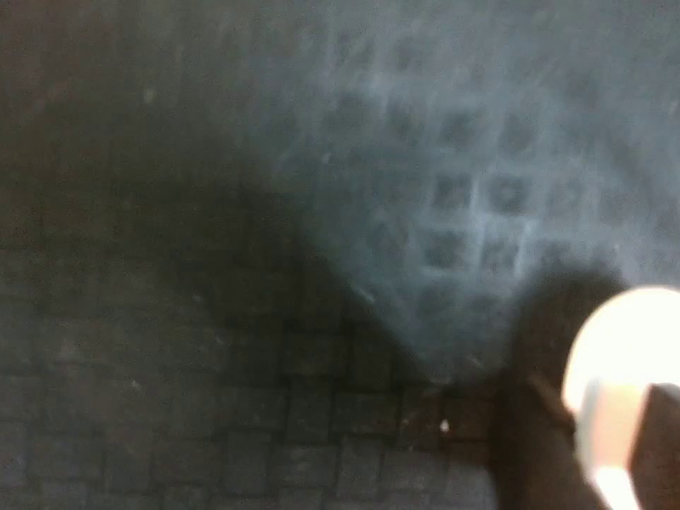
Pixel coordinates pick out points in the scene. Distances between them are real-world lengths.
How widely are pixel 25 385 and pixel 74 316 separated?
0.016 m

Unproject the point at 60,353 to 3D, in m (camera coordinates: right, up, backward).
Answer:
(-0.052, -0.018, -0.120)

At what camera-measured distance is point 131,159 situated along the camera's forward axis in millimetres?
117

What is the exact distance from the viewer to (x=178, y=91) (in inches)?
4.59

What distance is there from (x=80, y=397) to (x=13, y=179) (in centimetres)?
4.1

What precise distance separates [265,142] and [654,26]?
78 millimetres

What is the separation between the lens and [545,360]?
13.0 centimetres

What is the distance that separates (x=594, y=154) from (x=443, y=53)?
36 millimetres

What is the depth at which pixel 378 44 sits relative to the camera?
119 mm

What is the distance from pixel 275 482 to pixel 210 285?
4.2 cm

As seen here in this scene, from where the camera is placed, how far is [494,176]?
12.5cm

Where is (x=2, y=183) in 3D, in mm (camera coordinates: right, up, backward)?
(-59, 13, -115)

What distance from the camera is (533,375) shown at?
131mm

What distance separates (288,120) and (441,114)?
0.029 m

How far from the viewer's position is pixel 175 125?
0.117m

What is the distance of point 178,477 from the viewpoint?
0.125 meters

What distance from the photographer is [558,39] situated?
0.123m

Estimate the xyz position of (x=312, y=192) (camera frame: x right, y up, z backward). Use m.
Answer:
(-0.005, 0.012, -0.121)
